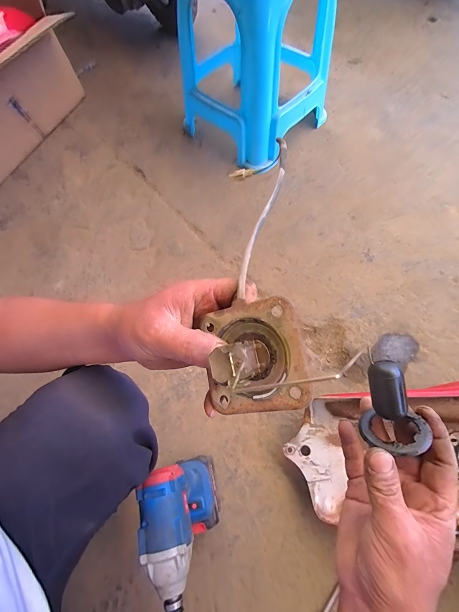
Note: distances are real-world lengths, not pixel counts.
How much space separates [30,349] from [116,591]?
55.1 cm

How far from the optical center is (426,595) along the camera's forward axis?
196 millimetres

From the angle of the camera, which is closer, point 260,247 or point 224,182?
point 260,247

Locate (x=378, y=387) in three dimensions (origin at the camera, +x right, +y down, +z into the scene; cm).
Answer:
(12.5, 6.8, 23.4)

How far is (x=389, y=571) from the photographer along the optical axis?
20.1 centimetres

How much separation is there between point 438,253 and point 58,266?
1087mm

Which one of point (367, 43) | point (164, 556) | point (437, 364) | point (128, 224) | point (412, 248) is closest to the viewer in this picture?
point (164, 556)

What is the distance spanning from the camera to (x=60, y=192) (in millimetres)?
950

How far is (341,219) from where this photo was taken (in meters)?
0.829

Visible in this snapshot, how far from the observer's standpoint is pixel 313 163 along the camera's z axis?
3.028 feet

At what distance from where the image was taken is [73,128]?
111.0 cm

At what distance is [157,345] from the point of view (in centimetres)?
20.4

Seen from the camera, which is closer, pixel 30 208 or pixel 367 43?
pixel 30 208

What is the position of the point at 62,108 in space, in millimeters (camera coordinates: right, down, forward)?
(-628, -741, 1050)

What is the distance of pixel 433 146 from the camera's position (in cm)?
92.0

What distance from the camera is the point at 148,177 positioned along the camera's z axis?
0.964 metres

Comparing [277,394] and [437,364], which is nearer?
[277,394]

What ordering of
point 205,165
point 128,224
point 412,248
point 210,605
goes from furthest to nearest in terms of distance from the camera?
point 205,165 → point 128,224 → point 412,248 → point 210,605

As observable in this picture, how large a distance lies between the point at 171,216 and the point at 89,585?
87.8cm

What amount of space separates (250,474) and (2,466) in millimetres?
465

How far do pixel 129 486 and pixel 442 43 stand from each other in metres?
1.856

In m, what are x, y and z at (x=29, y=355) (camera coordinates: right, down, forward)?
(-0.218, 0.054, 0.304)

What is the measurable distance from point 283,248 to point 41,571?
771 mm
